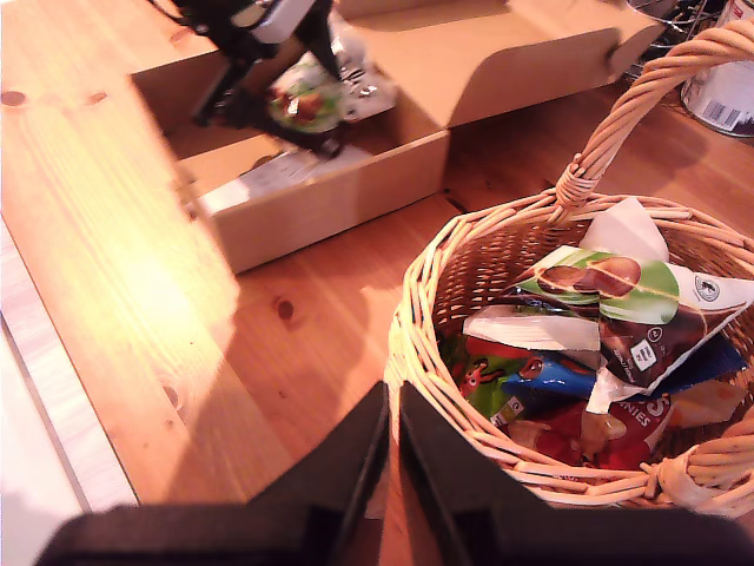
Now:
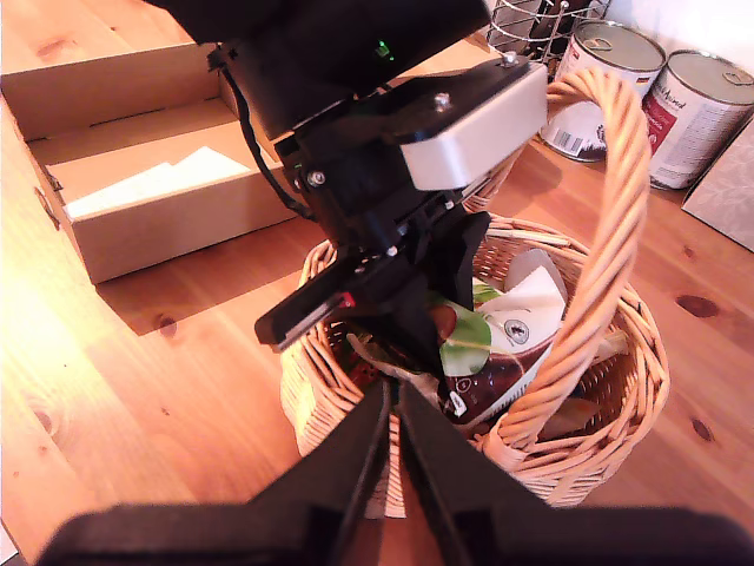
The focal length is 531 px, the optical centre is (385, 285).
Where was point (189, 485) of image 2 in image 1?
hidden
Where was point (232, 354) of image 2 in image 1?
[345, 340]
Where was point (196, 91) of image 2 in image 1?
hidden
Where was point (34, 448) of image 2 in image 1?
[162, 421]
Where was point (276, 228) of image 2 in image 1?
[390, 213]
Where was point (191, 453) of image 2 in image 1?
[304, 437]
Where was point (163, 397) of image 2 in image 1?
[279, 380]
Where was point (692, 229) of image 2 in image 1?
out of view
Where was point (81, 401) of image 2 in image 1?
[206, 379]
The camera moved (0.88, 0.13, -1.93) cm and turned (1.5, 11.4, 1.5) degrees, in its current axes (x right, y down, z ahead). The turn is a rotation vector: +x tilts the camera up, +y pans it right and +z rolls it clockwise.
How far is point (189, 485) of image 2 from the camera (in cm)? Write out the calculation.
In image 1: hidden, so can't triangulate
Depth ≈ 33.7 cm
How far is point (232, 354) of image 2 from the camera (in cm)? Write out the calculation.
In image 1: (345, 340)
Lens distortion: small
Corrected for the turn = (345, 340) rotated by (-1.5, -11.4, -1.5) degrees = (237, 359)
Shift in x = 237 - 232 = 5 px, too small to triangulate
Depth ≈ 39.9 cm
